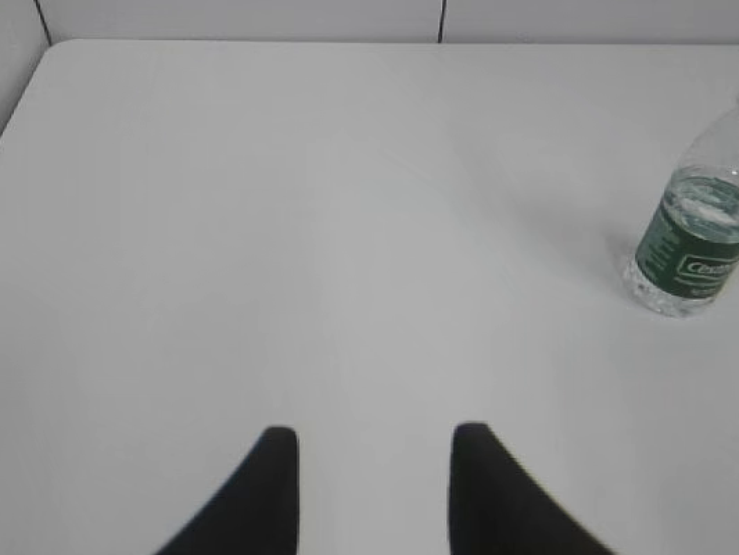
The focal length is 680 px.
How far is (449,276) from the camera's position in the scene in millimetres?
492

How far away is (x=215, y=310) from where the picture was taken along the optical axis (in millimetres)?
463

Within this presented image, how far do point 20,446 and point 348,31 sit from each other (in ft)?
1.65

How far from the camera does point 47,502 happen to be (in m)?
0.37

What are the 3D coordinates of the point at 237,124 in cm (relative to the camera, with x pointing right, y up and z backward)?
(-11.8, 13.7, -60.8)

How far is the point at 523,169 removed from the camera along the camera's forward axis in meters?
0.58

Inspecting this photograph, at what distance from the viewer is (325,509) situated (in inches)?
14.62

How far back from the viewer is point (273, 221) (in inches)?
20.65

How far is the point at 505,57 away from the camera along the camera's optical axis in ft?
2.30

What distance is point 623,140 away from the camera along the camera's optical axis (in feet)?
2.00

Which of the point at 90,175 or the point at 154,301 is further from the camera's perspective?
the point at 90,175

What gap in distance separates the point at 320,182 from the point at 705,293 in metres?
0.29

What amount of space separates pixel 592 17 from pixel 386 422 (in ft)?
1.69

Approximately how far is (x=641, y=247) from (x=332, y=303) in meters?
0.21

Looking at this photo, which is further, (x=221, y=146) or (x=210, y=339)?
(x=221, y=146)

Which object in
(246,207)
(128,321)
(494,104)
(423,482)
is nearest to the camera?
(423,482)

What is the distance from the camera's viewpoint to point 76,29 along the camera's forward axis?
0.69m

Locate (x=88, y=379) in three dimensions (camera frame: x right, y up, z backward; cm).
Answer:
(-17.4, -6.3, -42.2)

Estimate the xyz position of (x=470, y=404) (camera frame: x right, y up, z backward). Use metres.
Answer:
(0.062, -0.078, -0.420)

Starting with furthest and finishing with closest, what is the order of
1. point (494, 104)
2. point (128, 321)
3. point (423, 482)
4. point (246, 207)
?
point (494, 104)
point (246, 207)
point (128, 321)
point (423, 482)

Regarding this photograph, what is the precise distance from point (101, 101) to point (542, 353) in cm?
45.1

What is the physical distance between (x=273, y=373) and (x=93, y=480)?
117mm

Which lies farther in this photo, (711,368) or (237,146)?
(237,146)
